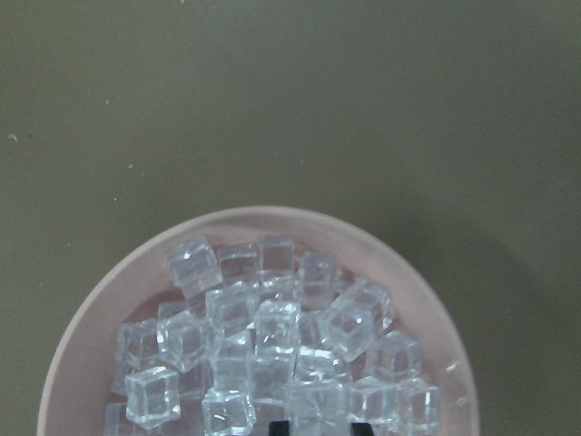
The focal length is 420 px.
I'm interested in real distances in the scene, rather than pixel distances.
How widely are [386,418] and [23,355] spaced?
0.773ft

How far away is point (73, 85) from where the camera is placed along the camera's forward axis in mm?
302

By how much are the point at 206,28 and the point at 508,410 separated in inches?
13.56

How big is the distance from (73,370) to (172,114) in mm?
179

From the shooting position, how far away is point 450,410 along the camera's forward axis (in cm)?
21.3

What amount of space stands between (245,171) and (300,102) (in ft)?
0.21

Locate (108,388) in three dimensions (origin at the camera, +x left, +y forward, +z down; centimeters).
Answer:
(9.8, 22.5, 9.0)

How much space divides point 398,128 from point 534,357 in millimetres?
186

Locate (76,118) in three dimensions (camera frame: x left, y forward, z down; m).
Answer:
(0.152, 0.299, -0.072)

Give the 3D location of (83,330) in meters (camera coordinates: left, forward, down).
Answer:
(0.102, 0.206, 0.054)

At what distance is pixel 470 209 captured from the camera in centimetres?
30.3

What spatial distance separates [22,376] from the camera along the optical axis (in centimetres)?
27.8

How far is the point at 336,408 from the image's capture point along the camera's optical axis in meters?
0.22

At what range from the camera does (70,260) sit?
288 millimetres

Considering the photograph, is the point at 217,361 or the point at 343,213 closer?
the point at 217,361

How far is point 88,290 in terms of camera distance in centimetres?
28.6

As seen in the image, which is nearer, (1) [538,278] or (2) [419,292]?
(2) [419,292]

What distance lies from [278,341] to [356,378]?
0.05m

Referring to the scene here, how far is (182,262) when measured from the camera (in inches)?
8.66

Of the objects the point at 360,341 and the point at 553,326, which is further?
the point at 553,326

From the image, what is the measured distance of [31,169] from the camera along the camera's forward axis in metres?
0.29
